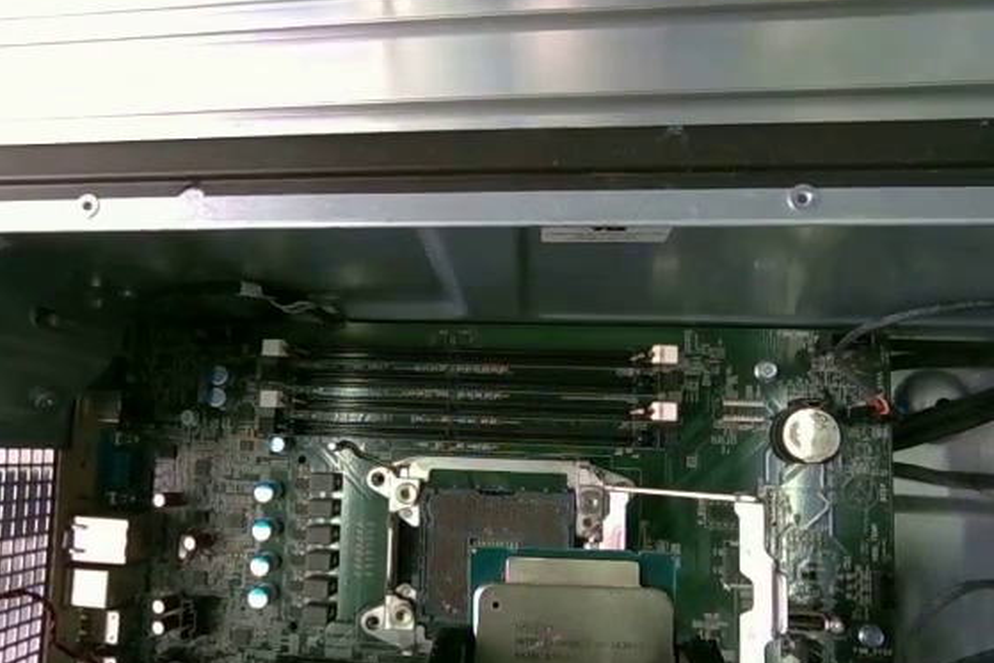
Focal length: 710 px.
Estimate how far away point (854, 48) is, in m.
0.284
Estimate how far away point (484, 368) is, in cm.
27.7
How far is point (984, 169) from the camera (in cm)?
11.6
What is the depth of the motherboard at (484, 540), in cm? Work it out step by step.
Actual size: about 28.5 cm
Endpoints: (147, 544), (892, 537)
Size in pixels = sqrt((892 - 147)^2 + (544 - 537)^2) = 745 px
Depth = focal length * actual size / size in pixels = 710 * 28.5 / 745 = 27.2 cm
